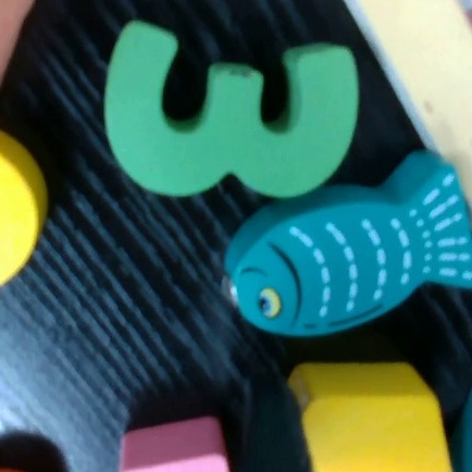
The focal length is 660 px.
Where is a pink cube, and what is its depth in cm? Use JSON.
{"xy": [177, 457], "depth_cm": 11.5}
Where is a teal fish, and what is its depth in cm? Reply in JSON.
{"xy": [325, 259], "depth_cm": 9.9}
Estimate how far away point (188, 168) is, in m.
0.094
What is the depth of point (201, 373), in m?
0.119
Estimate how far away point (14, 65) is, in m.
0.100
